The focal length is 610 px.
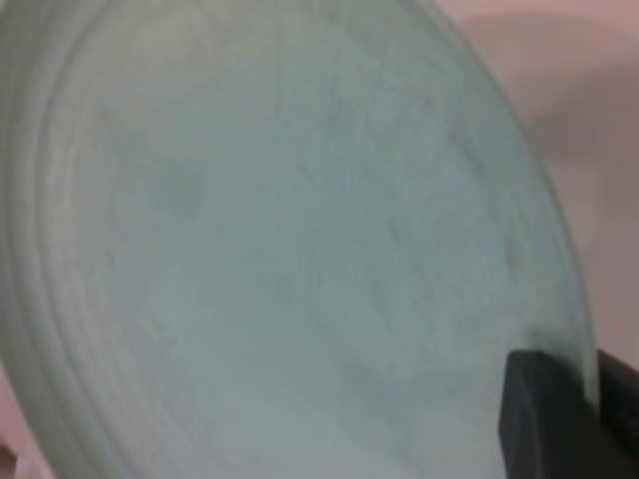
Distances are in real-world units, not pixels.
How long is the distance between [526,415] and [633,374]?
0.092 ft

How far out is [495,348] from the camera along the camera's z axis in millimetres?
149

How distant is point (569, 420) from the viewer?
3.80 inches

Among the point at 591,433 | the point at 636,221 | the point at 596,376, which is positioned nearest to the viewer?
the point at 591,433

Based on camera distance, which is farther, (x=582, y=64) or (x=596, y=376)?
(x=582, y=64)

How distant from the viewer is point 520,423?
0.102 m

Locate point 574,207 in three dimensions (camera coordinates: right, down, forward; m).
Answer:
(0.081, -0.012, 0.191)

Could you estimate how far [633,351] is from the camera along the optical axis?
18.0 centimetres

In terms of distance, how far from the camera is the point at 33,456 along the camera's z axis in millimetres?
530

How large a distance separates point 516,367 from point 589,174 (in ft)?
0.321

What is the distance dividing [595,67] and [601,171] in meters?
0.032

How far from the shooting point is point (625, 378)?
11.1cm

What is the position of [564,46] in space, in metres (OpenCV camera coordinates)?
(0.079, -0.063, 0.194)

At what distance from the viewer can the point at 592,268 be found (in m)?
0.188

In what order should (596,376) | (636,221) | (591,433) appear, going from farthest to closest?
(636,221) → (596,376) → (591,433)

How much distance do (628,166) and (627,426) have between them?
0.098 metres

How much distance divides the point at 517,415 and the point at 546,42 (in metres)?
0.139

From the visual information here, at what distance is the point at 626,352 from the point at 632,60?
86mm

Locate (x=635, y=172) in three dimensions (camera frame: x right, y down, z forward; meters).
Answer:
(0.094, -0.021, 0.179)

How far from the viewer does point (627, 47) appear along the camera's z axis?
0.592 feet

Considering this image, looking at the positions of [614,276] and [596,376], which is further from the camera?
[614,276]

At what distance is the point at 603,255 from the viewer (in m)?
0.186
